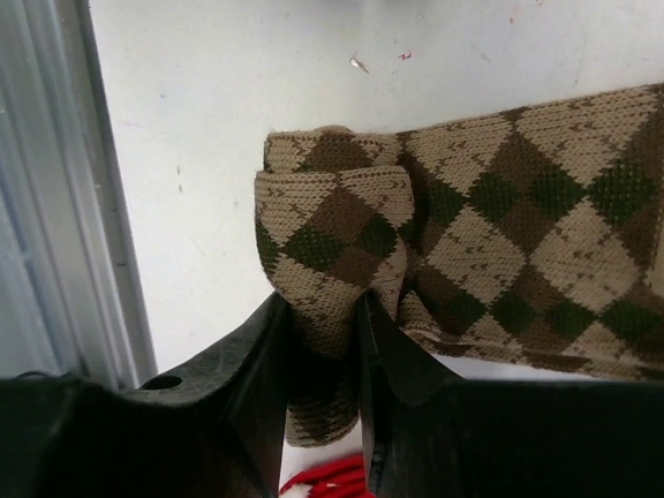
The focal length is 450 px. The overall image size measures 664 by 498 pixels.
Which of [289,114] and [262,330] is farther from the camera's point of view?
[289,114]

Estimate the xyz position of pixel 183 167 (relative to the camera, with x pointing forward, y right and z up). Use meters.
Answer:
(0.183, -0.060, 0.033)

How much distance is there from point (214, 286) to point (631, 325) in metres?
0.16

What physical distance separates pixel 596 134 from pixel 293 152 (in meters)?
0.07

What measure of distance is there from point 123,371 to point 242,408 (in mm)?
221

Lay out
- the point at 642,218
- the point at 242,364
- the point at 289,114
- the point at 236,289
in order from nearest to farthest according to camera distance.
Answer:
the point at 242,364 < the point at 642,218 < the point at 289,114 < the point at 236,289

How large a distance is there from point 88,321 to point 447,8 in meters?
0.24

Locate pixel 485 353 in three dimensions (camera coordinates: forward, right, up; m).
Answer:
(0.150, 0.051, -0.035)

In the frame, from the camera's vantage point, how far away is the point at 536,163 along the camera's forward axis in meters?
0.12

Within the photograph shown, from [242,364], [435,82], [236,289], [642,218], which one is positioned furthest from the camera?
[236,289]

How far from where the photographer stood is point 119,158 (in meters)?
0.20

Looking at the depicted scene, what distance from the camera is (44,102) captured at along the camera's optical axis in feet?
0.64

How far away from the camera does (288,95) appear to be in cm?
15.0

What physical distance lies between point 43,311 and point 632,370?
293mm

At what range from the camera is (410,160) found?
13.3cm

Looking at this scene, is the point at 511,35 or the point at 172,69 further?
the point at 172,69

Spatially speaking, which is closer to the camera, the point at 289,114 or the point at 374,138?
the point at 374,138

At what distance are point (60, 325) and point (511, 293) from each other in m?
0.26

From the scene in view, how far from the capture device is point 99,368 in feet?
0.90

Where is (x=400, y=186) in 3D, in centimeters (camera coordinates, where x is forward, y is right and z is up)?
(12.2, 1.9, 1.7)

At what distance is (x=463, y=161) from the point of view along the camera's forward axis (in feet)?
0.42

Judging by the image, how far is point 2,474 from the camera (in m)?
0.03

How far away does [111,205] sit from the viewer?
0.686 ft
